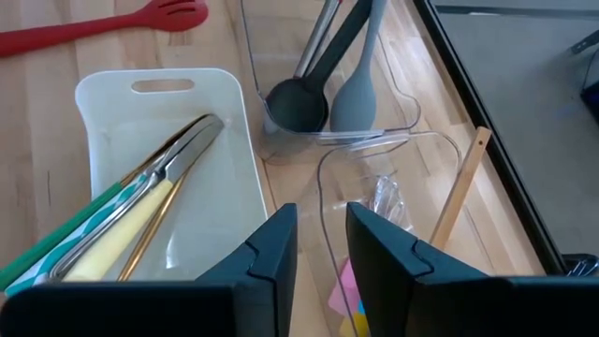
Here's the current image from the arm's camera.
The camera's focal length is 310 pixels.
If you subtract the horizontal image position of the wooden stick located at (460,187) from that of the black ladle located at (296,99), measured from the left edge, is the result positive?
no
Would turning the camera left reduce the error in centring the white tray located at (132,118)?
yes
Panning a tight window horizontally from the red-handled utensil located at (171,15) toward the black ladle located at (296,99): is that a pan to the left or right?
right
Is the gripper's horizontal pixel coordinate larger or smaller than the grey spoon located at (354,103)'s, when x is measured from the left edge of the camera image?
smaller
